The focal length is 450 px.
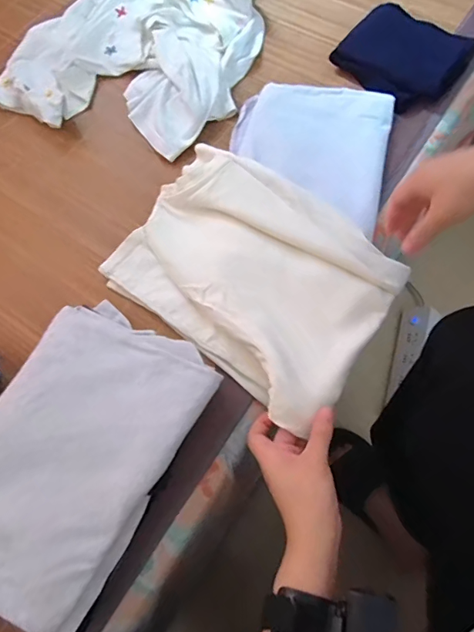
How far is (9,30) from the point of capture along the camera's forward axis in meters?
0.706

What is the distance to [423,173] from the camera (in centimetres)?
38.6

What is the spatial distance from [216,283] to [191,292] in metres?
0.031

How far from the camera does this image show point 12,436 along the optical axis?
1.340ft

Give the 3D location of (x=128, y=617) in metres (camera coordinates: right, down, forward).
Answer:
(-0.100, 0.278, 0.418)

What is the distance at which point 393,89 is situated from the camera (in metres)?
0.585

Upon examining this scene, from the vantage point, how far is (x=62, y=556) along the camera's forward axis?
0.378m

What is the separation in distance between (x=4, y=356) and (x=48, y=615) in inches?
10.51

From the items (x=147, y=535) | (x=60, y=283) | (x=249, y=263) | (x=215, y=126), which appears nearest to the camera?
(x=147, y=535)

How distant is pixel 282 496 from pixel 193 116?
0.478 metres

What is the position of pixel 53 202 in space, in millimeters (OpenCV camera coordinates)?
(-243, -151, 600)

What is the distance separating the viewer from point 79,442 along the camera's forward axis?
40.3 centimetres

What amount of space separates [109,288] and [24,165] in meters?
0.241

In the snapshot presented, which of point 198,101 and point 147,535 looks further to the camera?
point 198,101

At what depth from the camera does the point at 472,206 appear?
358 mm

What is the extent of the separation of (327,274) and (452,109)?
0.309 m

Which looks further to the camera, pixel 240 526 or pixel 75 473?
pixel 240 526

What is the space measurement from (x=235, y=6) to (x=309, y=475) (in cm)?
64.9

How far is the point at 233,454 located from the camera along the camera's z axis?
0.464m

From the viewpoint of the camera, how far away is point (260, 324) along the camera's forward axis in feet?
1.525

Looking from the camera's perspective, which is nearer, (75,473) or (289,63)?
(75,473)

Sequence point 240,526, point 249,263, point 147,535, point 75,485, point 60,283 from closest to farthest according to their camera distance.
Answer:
point 75,485 → point 147,535 → point 249,263 → point 60,283 → point 240,526

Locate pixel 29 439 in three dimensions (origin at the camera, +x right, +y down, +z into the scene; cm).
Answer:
(-18.4, 11.0, 40.5)
